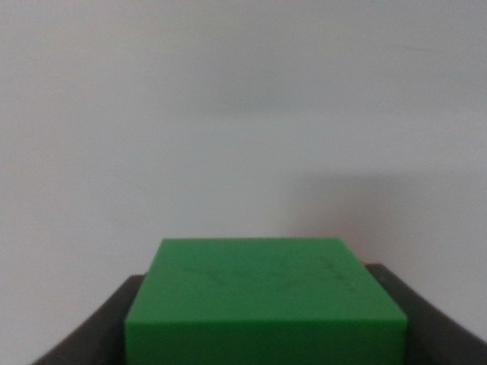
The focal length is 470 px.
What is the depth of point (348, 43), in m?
0.230
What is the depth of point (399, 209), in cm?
24.2
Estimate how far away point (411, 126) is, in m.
0.238
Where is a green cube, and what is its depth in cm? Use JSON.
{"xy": [253, 304], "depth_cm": 10.1}
